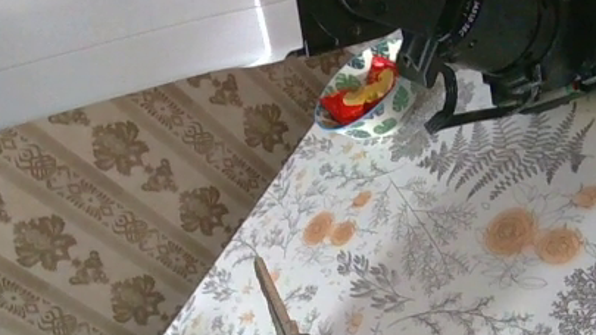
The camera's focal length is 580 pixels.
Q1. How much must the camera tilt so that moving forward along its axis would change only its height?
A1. about 63 degrees

